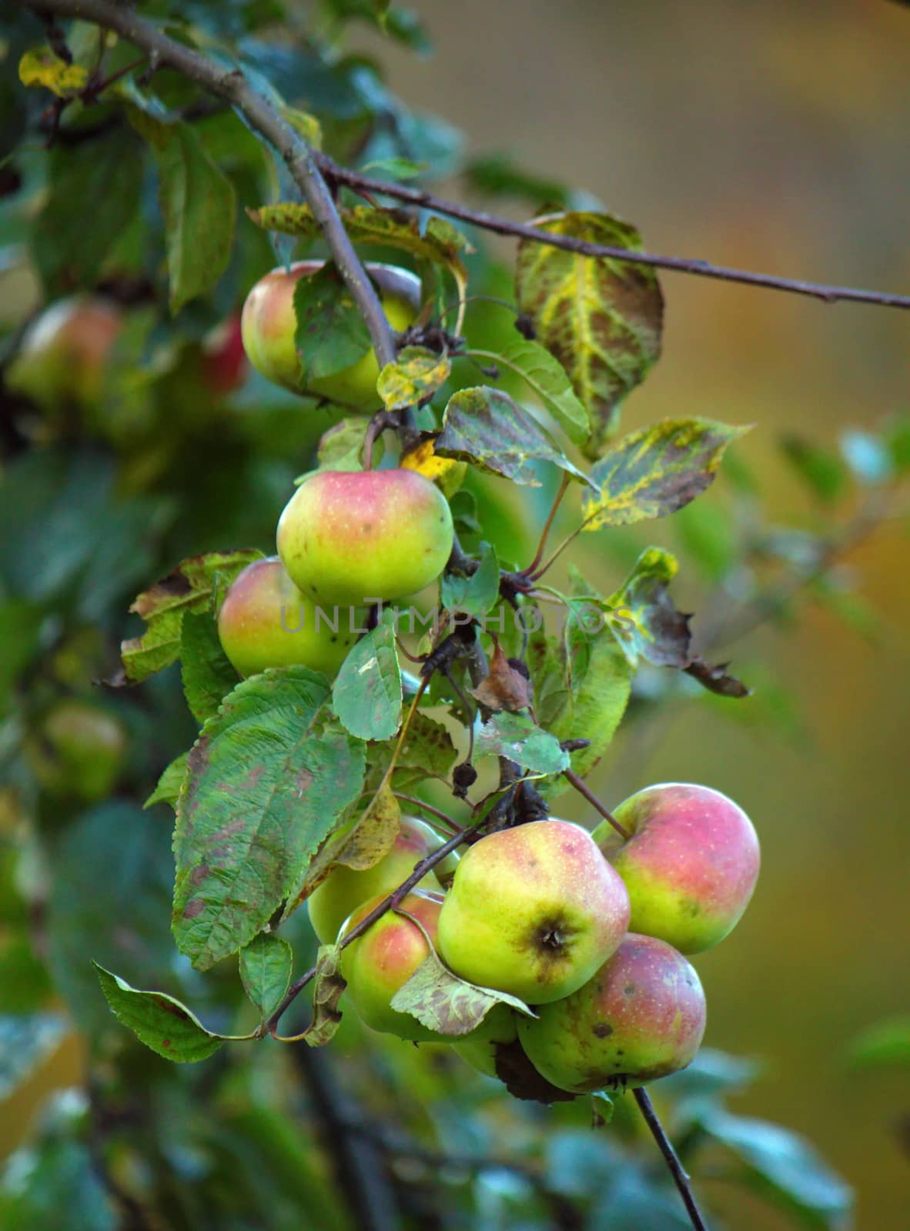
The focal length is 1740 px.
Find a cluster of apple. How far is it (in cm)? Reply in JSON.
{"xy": [560, 935], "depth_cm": 54.5}
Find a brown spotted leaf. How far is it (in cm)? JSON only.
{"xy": [258, 808], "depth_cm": 56.9}
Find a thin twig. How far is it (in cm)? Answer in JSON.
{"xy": [377, 915], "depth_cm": 56.1}
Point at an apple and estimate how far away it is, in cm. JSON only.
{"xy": [620, 1021], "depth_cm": 56.2}
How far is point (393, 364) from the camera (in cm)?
58.1
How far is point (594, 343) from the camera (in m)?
0.727
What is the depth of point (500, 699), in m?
0.568
